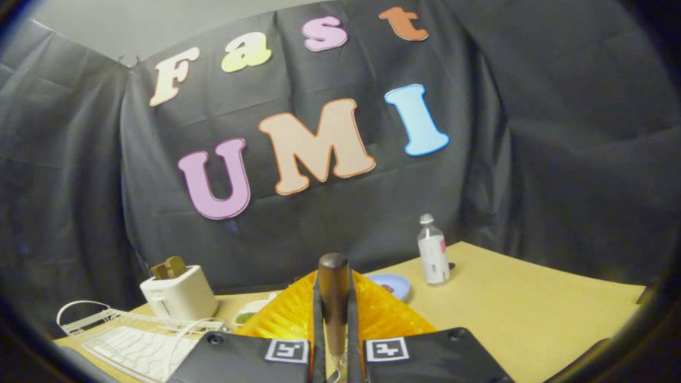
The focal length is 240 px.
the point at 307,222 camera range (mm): 846
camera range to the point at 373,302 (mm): 105
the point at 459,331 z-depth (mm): 66
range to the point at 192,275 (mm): 514
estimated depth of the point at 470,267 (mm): 551
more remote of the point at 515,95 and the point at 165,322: point at 515,95
